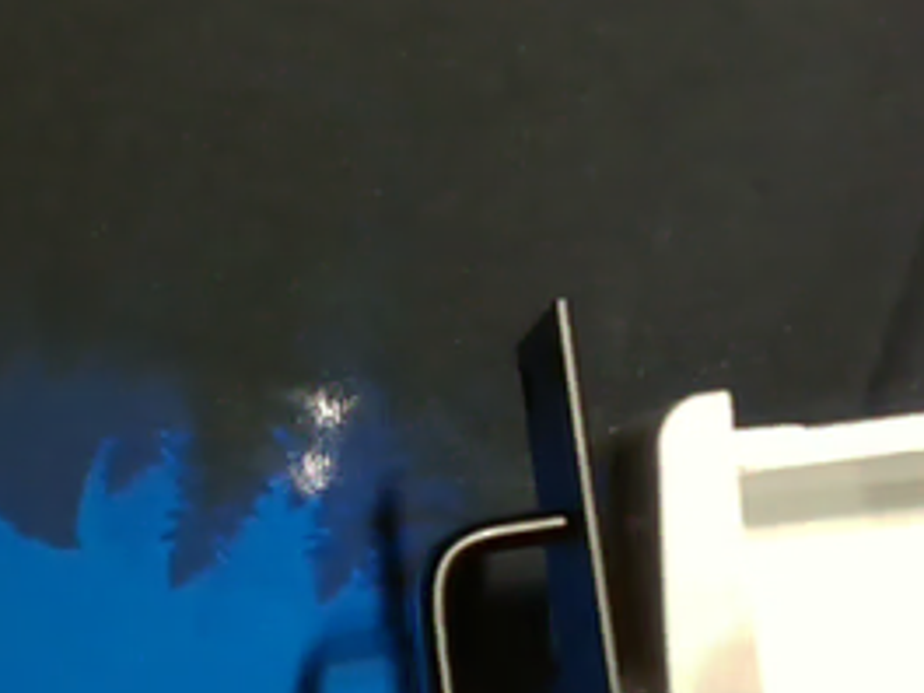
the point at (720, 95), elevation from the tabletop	0 cm.
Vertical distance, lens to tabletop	42 cm.
